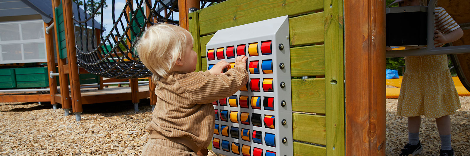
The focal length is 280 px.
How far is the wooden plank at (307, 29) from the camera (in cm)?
126.1
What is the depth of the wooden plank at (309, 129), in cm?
130.4
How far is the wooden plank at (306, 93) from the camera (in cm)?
128.5
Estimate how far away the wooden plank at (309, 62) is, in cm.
127.0
